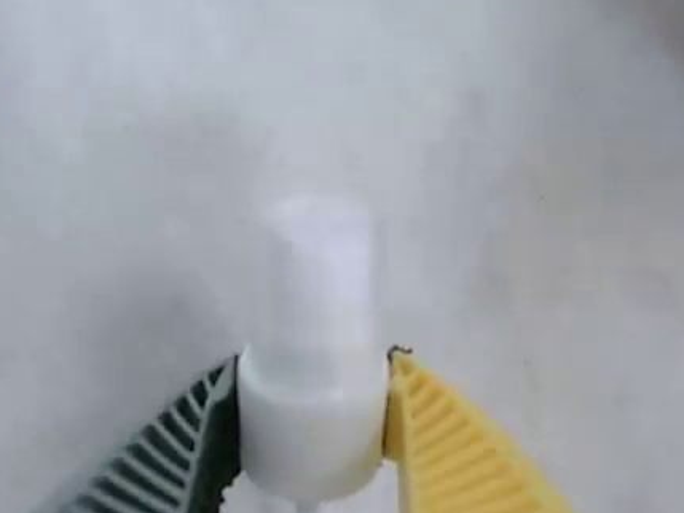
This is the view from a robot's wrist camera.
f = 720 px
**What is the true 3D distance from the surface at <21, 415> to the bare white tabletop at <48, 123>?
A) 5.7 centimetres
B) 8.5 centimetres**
A

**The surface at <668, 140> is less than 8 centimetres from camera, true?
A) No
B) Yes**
A

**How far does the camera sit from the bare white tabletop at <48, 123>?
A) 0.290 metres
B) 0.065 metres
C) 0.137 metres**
C

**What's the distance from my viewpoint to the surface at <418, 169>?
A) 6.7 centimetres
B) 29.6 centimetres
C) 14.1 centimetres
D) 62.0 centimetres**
C

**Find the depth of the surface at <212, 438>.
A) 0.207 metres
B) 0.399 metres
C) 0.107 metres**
C

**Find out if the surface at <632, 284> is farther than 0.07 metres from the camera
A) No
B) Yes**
B

